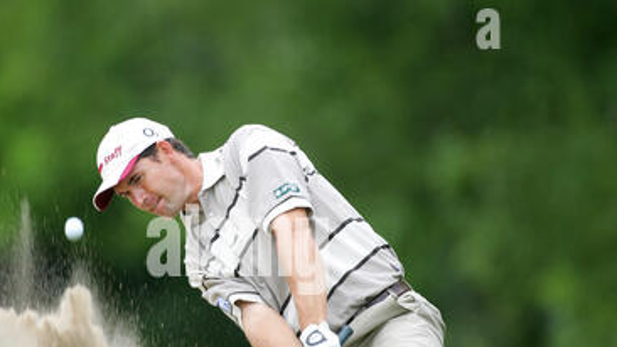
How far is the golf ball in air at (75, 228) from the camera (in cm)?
1554.7
